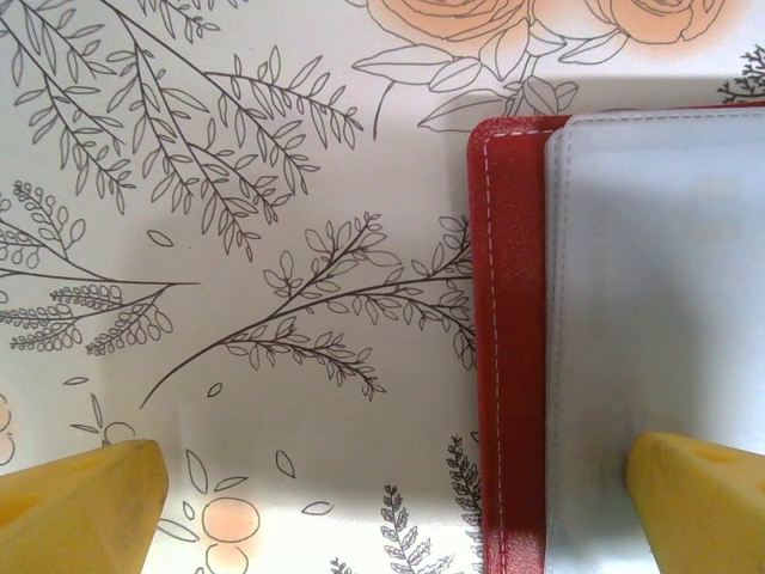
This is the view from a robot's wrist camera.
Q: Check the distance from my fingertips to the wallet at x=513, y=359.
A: From the fingertips, the distance to the wallet at x=513, y=359 comes to 31 millimeters.
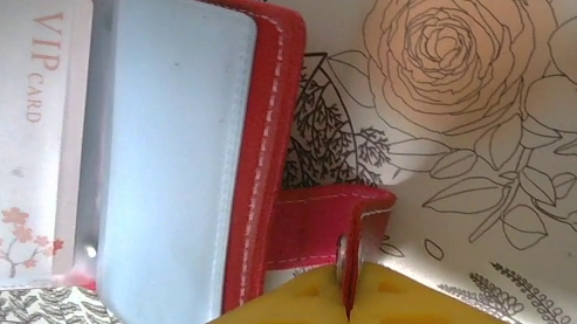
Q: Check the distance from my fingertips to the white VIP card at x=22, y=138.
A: From the fingertips, the distance to the white VIP card at x=22, y=138 comes to 84 millimeters.
